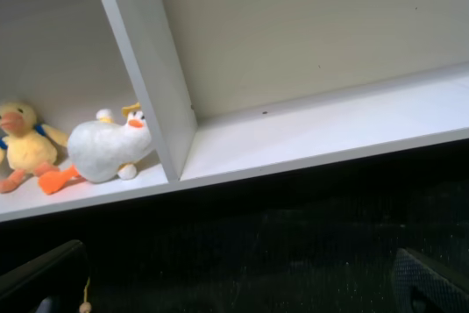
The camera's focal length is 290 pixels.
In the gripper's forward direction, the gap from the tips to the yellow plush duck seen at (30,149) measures 30.0 centimeters.
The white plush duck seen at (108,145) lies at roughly 33.3 centimeters from the camera.
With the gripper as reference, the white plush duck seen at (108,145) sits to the left.
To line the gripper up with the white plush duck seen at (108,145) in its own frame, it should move 14.0 centimeters to the left and 6.9 centimeters down.
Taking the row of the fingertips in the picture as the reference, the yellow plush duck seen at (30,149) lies above it.
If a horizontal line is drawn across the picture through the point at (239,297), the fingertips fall above it.
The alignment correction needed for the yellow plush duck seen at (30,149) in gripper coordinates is 29.3 centimeters to the left and 11.1 centimeters down.
